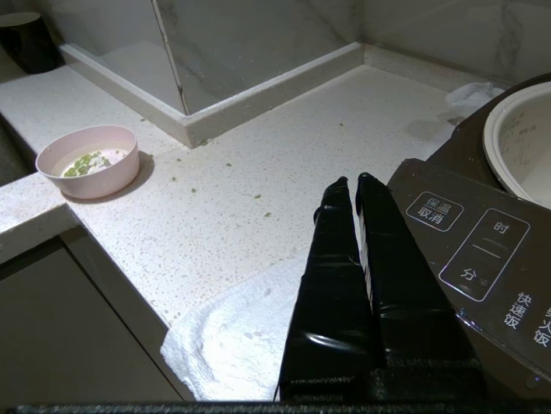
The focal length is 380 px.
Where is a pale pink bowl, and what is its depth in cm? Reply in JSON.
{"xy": [92, 185], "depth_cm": 47.4}
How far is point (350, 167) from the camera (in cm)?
53.8
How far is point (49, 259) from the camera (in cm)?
52.5
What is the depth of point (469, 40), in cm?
65.7
